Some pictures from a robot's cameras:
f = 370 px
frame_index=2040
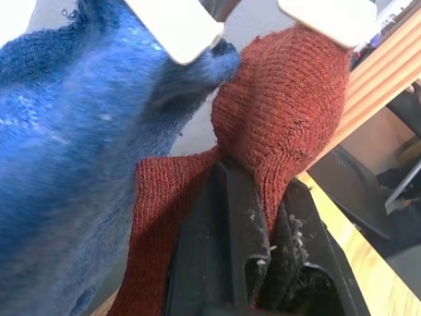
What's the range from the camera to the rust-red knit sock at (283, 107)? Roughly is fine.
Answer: 7 centimetres
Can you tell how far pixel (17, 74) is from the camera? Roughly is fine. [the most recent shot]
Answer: 9 centimetres
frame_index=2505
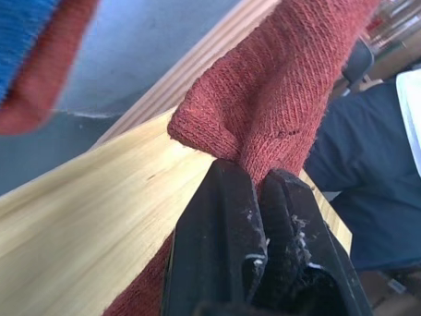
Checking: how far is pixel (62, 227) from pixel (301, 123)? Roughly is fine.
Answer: 22 centimetres
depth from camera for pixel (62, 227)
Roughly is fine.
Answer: 26 centimetres
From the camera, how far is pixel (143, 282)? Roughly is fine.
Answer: 9 centimetres
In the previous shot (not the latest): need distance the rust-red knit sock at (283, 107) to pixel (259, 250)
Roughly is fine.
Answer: 3 centimetres
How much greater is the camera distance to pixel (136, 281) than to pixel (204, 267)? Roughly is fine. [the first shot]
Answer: 4 centimetres
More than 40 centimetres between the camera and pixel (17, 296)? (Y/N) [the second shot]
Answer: N
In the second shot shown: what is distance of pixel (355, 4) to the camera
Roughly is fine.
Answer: 8 centimetres
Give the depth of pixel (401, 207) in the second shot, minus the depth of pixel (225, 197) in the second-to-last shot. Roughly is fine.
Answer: 60 centimetres
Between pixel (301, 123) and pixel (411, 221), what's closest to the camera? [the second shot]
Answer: pixel (301, 123)
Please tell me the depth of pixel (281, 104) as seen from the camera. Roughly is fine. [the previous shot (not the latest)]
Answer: 7 centimetres
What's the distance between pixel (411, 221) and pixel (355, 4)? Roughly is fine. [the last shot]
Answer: 69 centimetres
